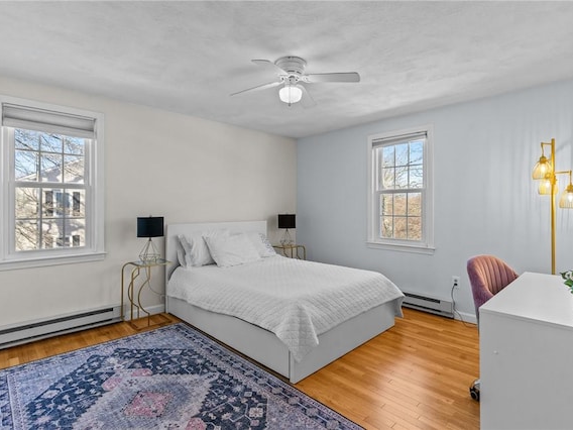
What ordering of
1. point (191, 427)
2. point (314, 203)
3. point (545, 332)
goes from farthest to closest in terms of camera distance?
1. point (314, 203)
2. point (191, 427)
3. point (545, 332)

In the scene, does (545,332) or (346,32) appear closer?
(545,332)

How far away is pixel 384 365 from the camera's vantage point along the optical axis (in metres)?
2.66

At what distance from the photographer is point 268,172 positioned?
5.18 metres

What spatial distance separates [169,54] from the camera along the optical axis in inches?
97.0

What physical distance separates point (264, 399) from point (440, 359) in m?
1.61

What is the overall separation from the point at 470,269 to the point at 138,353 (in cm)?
284

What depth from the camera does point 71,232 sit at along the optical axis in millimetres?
3355

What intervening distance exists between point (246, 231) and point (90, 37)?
9.94ft

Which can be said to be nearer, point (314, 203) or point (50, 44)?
point (50, 44)

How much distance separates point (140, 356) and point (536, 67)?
168 inches

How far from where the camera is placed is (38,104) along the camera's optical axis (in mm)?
3049

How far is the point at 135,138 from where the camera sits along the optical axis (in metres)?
3.70

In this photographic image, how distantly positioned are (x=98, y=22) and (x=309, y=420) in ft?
9.42

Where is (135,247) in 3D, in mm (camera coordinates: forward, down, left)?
(3729, 392, 1801)

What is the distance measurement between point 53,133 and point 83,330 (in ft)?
6.79

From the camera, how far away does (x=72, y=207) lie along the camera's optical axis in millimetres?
3367

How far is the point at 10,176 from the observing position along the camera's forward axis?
2960 millimetres

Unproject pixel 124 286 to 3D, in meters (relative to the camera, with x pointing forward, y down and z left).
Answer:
(3.63, 0.83, 1.88)

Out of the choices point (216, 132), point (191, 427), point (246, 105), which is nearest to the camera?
point (191, 427)

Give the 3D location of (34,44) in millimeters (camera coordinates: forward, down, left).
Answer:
(2316, -1267, 1876)

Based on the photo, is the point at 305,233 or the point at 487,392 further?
the point at 305,233

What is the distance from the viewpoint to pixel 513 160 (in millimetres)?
3350
